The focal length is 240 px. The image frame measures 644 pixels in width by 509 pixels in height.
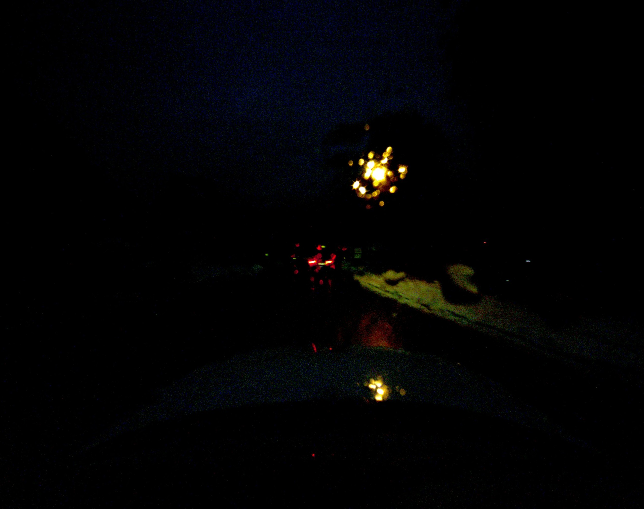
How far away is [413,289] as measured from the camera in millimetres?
9149

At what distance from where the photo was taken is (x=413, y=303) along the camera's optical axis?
7.26 m

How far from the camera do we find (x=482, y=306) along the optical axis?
244 inches

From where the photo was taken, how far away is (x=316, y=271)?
1813 centimetres

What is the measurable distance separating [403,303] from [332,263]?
35.6 feet

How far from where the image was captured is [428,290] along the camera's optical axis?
29.0 ft

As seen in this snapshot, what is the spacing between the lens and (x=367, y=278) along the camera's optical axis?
1455 cm

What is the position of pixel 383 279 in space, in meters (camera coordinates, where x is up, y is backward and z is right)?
(-1.42, -12.88, 3.05)

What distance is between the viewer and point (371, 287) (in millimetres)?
10974

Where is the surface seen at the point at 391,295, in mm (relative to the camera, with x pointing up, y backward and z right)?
(-1518, -8758, 2357)

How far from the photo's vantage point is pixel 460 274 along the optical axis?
932 cm

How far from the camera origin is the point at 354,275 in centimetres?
1707

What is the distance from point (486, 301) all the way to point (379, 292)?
3614 mm

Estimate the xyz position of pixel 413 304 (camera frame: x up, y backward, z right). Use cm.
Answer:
(-151, -722, 260)
